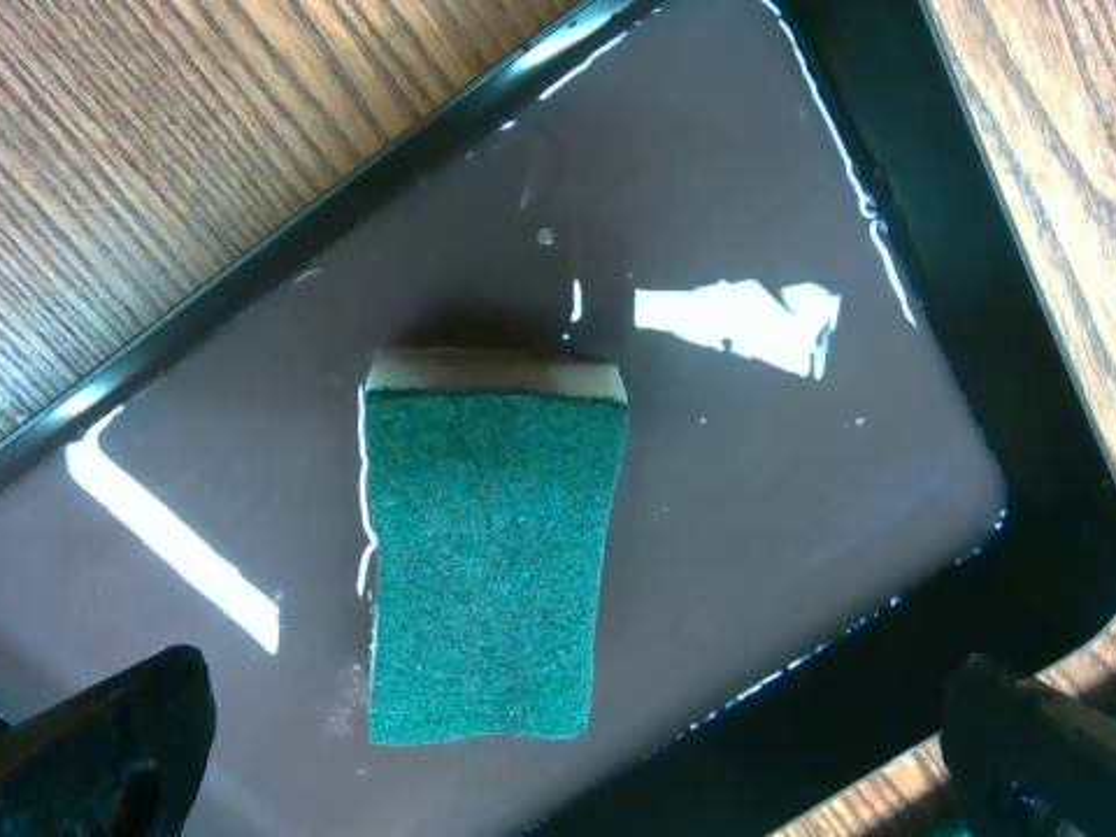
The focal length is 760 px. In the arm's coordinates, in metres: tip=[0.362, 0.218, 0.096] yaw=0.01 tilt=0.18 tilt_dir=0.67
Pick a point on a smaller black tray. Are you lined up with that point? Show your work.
Smaller black tray: at (926, 349)
Going straight down, the gripper lands at: (528, 473)
Error right in the picture ≈ 0.105 m
Error up in the picture ≈ 0.017 m
Picture right, in the arm's axes = (cos(yaw), sin(yaw)) = (cos(0.01), sin(0.01)) = (1.000, 0.010)
Picture up, in the arm's axes = (-sin(yaw), cos(yaw)) = (-0.010, 1.000)
Move = error right * picture right + error up * picture up = 0.105 * (1.000, 0.010) + 0.017 * (-0.010, 1.000) = (0.105, 0.018) m
Goal = tip + move = (0.362, 0.218) + (0.105, 0.018) = (0.467, 0.236) m
Length of the move = sqrt(0.105^2 + 0.018^2) = 0.107 m
Lined up (within 0.02 m)? 0.107 >= 0.02, so no
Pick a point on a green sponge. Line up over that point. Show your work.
Green sponge: at (489, 559)
Going straight down, the gripper lands at: (528, 473)
Error right in the picture ≈ -0.008 m
Error up in the picture ≈ -0.019 m
Picture right, in the arm's axes = (cos(yaw), sin(yaw)) = (cos(0.01), sin(0.01)) = (1.000, 0.010)
Picture up, in the arm's axes = (-sin(yaw), cos(yaw)) = (-0.010, 1.000)
Move = error right * picture right + error up * picture up = -0.008 * (1.000, 0.010) + (-0.019) * (-0.010, 1.000) = (-0.008, -0.019) m
Goal = tip + move = (0.362, 0.218) + (-0.008, -0.019) = (0.354, 0.199) m
Length of the move = sqrt((-0.008)^2 + (-0.019)^2) = 0.021 m
Already lined up (within 0.02 m)? 0.021 >= 0.02, so no
